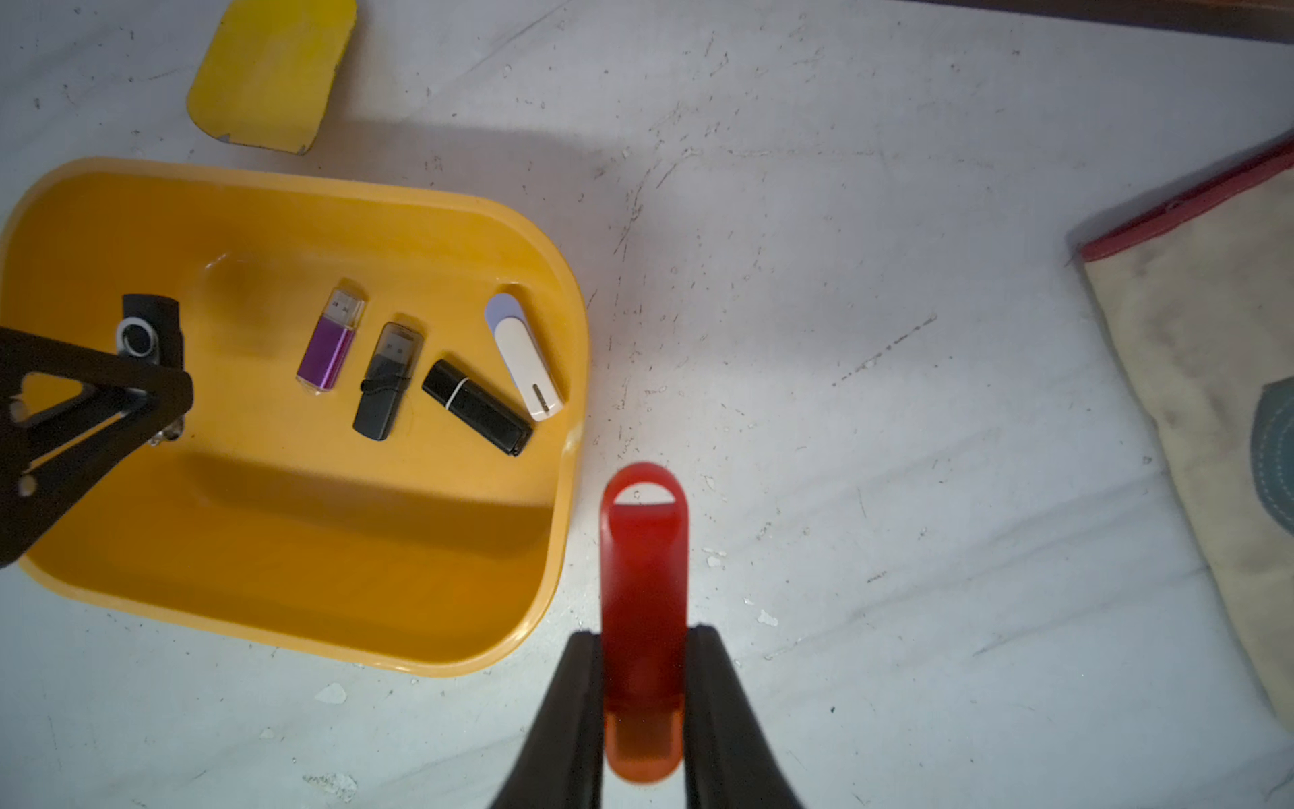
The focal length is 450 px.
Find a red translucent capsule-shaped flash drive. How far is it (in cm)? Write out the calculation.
Location: (631, 560)
Opposite edges: (602, 622), (686, 622)
Size in the image = 686 − 602 = 84 px
Real size ≈ 1.5 cm
Depth = focal length × real size / size in the image = 450 × 1.5 / 84 = 8.0 cm
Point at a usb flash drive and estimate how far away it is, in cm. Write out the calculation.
Location: (334, 330)
Opposite edges: (310, 389), (350, 293)
Size in the image = √((350 − 310)² + (389 − 293)²) = 104 px
Real size ≈ 4.9 cm
Depth = focal length × real size / size in the image = 450 × 4.9 / 104 = 21.2 cm
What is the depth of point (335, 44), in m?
0.225
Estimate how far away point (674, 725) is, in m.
0.068
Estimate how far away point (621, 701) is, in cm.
7.9
